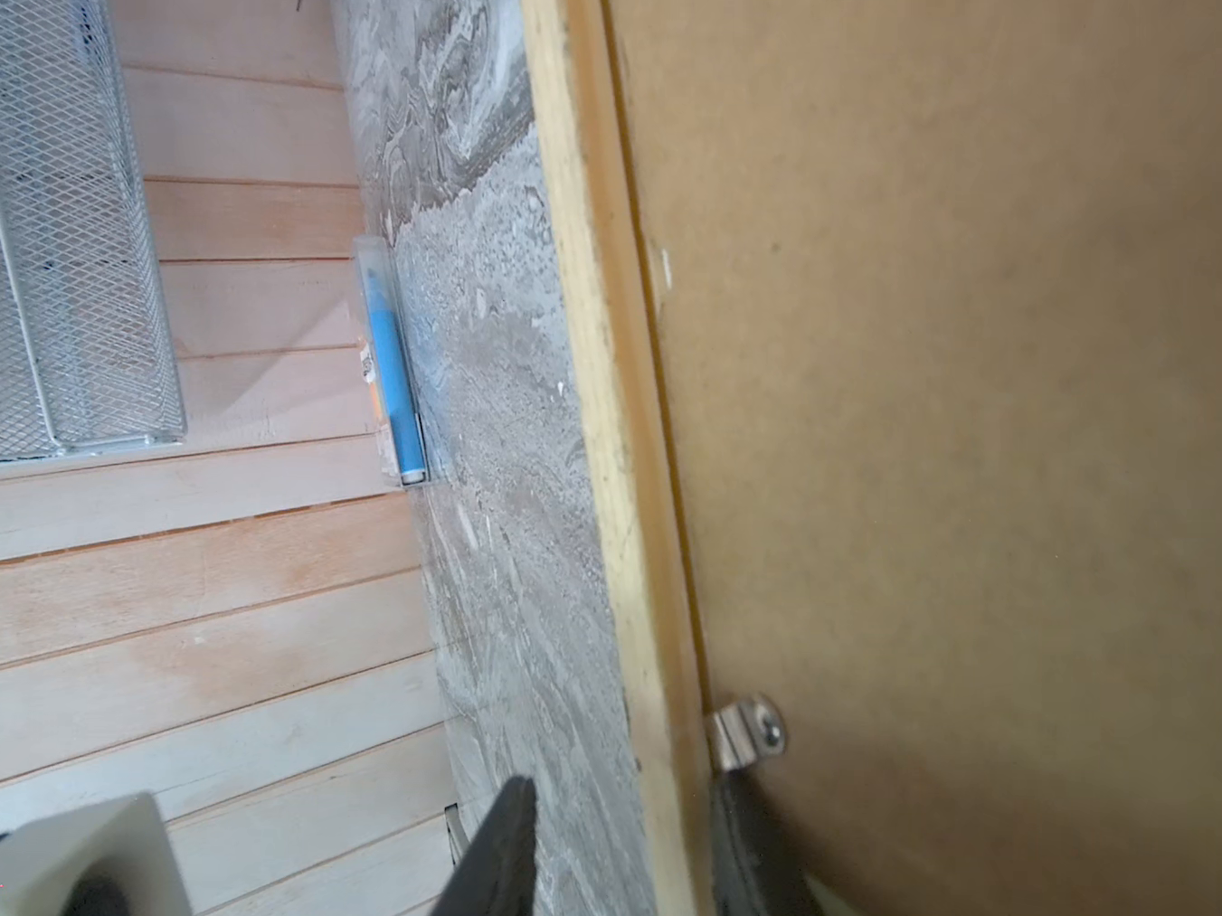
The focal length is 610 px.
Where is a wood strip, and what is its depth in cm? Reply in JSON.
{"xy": [590, 154], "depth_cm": 8.5}
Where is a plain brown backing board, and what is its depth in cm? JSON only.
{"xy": [1084, 221], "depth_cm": 4.4}
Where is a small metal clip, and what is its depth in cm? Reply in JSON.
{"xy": [747, 731], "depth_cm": 8.5}
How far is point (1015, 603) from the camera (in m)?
0.05
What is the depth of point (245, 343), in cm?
46.8
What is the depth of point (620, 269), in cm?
8.7
